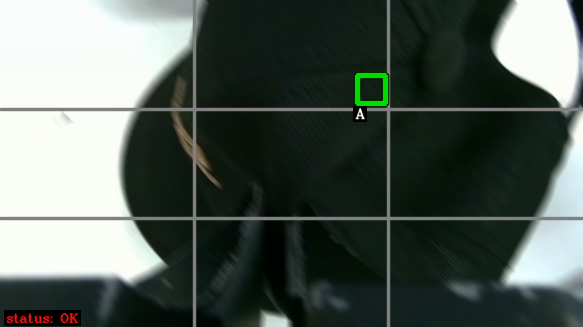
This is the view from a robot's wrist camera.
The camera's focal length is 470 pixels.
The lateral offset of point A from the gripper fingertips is 0.025 m to the right.
